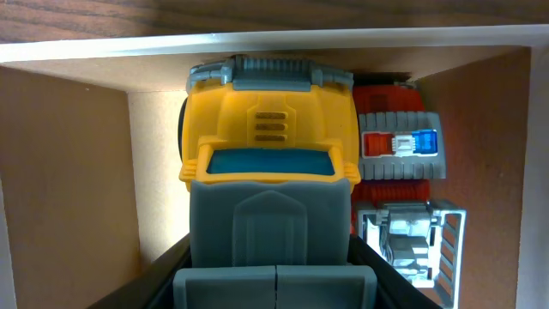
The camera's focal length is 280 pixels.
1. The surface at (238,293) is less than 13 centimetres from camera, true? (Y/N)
Y
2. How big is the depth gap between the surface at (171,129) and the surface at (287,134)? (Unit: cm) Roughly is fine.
roughly 10 centimetres
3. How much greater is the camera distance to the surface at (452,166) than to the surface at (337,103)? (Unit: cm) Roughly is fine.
roughly 4 centimetres
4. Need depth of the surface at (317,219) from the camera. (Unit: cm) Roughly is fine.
roughly 7 centimetres
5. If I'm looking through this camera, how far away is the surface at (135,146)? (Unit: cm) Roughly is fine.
roughly 18 centimetres
